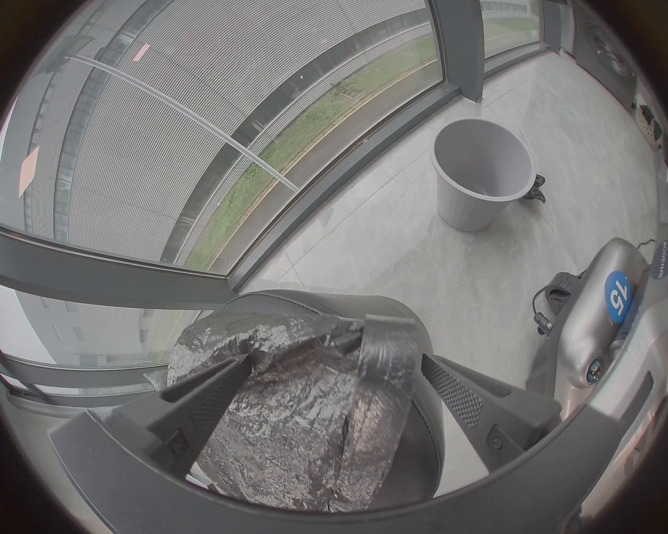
Relative to the camera, the spot at pixel (x=387, y=213) sits at a depth of 0.58 m.
Relative to the camera, the spot at pixel (x=380, y=250) sits at a depth of 0.57 m.
Relative to the camera, the spot at pixel (x=428, y=181) sits at a depth of 0.53 m.
Relative to the camera, the spot at pixel (x=186, y=285) sits at a depth of 0.61 m.
Relative to the camera, the spot at pixel (x=403, y=252) sits at a depth of 0.54 m.
Relative to the camera, the spot at pixel (x=242, y=257) sits at a depth of 0.78 m.
The estimated depth of the spot at pixel (x=437, y=242) from the camera is 0.50 m.
